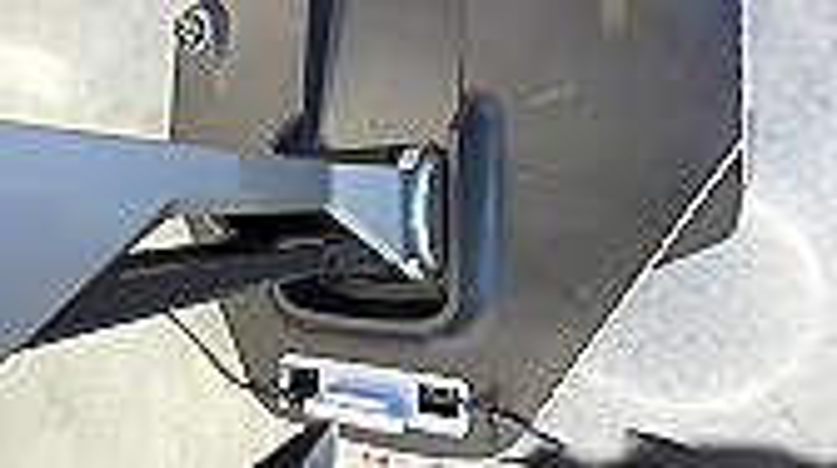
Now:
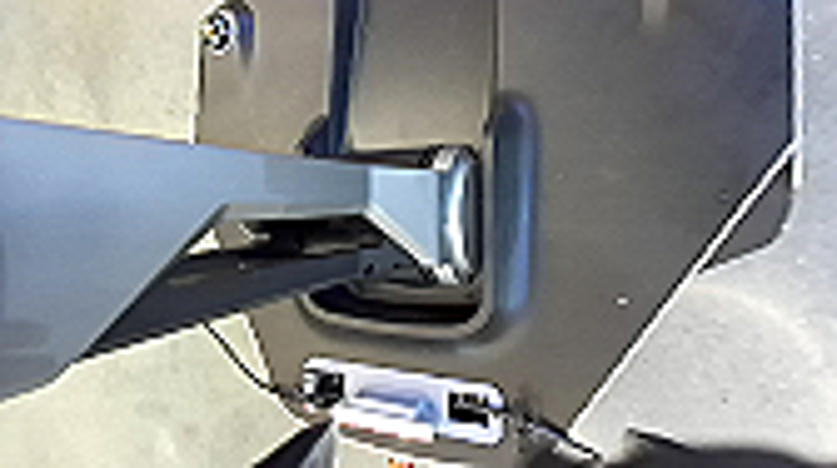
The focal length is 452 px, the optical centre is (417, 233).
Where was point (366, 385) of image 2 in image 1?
[339, 380]
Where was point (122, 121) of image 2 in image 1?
[94, 121]
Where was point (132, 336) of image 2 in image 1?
[85, 324]
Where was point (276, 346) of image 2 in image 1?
[251, 341]
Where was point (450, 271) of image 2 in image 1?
[416, 266]
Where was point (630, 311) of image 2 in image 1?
[590, 303]
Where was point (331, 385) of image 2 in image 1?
[306, 381]
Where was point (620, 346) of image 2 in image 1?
[585, 332]
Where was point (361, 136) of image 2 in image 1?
[335, 136]
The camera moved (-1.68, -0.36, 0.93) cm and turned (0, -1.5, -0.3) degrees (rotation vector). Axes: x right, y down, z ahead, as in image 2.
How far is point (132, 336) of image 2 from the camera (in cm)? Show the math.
In image 1: (85, 324)
Lens distortion: small
Without the rotation = (85, 324) rotated by (0, 1.5, 0.3) degrees = (102, 321)
Shift in x = 102 - 132 = -30 px
Pixels from centre = 102 - 417 = -315 px
Depth = (focal length · move right - pixels from centre · move ahead) / shift = (452 · (-1.68) - (-315) · 0.93) / (-30) = (-759.36 - (-292.95)) / (-30) = -466.41 / (-30) = 15.5 cm
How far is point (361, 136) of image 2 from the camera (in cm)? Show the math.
In image 1: (335, 136)
Lens distortion: small
Without the rotation = (335, 136) rotated by (0, 1.5, 0.3) degrees = (348, 136)
Shift in x = 348 - 361 = -13 px
Pixels from centre = 348 - 417 = -69 px
Depth = (focal length · move right - pixels from centre · move ahead) / shift = (452 · (-1.68) - (-69) · 0.93) / (-13) = (-759.36 - (-64.17)) / (-13) = -695.19 / (-13) = 53.5 cm
